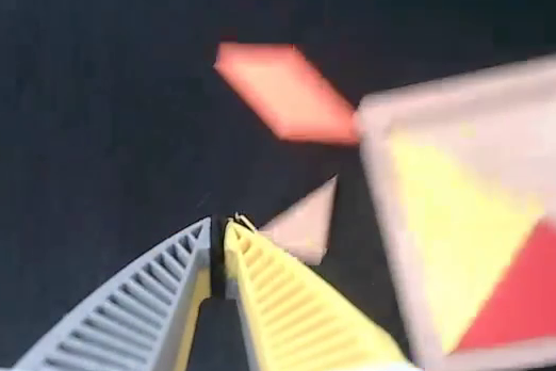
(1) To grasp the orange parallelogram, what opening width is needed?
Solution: around 0.033 m
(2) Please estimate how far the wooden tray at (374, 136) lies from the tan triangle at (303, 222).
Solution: around 0.047 m
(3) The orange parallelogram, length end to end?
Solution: around 0.063 m
